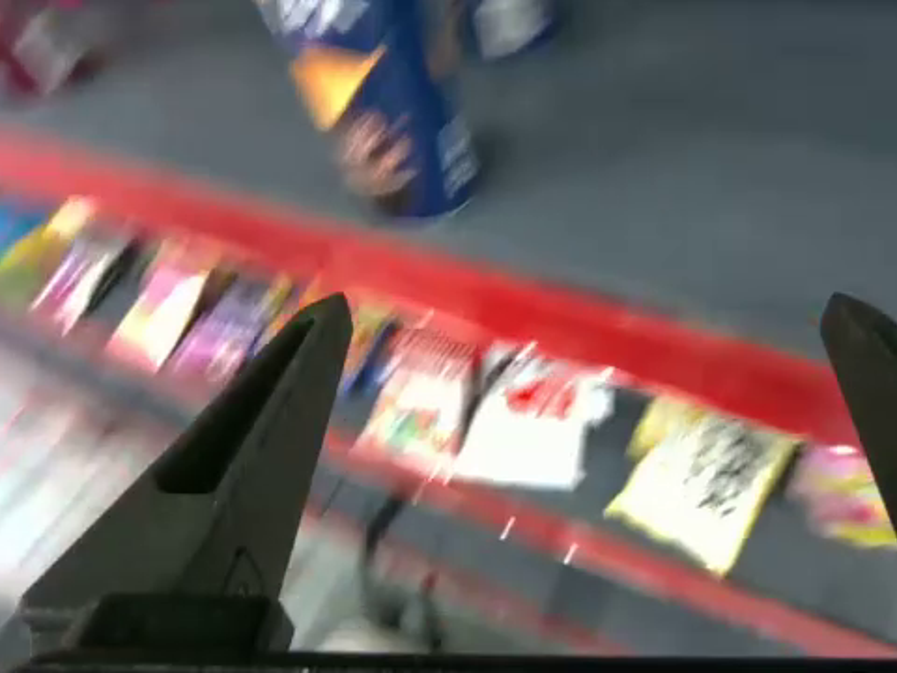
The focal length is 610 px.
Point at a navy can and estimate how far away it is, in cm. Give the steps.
Location: (511, 36)
Opposite edges: (464, 30), (554, 30)
Size in the image = 554 - 464 = 90 px
Physical size: about 6.1 cm
Distance = focal length * physical size / size in the image = 610 * 6.1 / 90 = 41.3 cm
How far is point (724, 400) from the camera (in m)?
0.279
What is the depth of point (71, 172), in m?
0.403
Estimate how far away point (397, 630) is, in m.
1.046
